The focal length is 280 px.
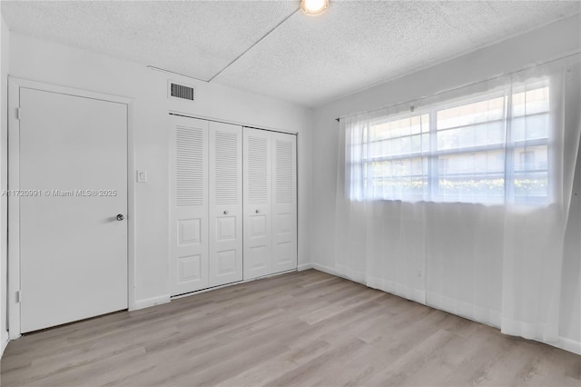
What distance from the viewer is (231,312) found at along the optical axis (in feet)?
9.68

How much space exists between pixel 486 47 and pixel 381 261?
2.50 m

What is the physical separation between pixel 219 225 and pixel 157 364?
185 cm

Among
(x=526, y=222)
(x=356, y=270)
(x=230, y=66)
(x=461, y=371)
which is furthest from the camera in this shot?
(x=356, y=270)

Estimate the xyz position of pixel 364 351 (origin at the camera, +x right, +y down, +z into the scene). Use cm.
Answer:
(59, 125, 222)

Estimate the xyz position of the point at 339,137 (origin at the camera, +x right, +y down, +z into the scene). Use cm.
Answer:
(71, -80, 402)

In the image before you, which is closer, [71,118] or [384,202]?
[71,118]

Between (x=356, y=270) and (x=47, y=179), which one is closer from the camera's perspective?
(x=47, y=179)

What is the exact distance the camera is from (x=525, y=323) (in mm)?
2348

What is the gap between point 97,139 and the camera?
9.20ft

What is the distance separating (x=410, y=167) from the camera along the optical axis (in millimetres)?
3211

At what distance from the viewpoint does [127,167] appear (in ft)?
9.75

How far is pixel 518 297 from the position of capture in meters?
2.38

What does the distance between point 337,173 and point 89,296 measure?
329cm

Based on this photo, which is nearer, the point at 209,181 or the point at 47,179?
the point at 47,179

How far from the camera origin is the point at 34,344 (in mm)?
2311

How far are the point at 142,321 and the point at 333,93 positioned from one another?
3.57 meters

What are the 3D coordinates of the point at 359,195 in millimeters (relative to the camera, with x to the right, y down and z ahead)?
(925, 31, 3770)

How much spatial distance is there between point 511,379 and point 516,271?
0.89 m

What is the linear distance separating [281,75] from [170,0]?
1520mm

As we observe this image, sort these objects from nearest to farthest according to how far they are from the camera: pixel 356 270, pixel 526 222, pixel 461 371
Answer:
1. pixel 461 371
2. pixel 526 222
3. pixel 356 270

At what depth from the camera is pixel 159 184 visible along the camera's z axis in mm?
3178

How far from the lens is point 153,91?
3.15 m
